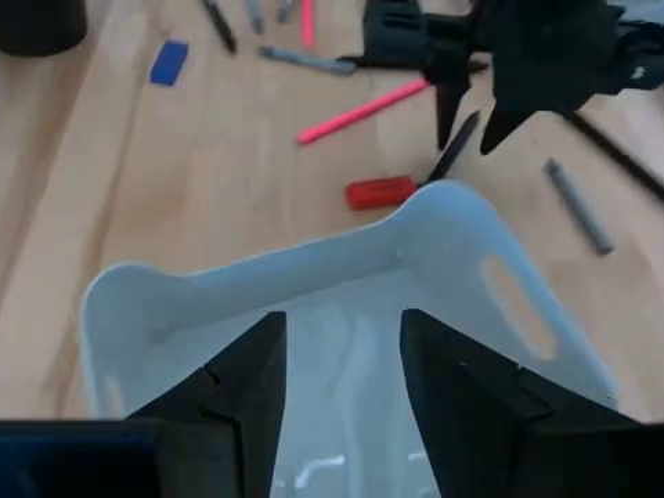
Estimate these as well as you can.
Reading the photo right to left like a line of Arabic text, do you come to the grey crayon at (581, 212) after or before the photo's centre? Answer: Before
For someone facing the lens head-on, which arm, right or left, could reach the grey crayon without crossing their body? Answer: Left
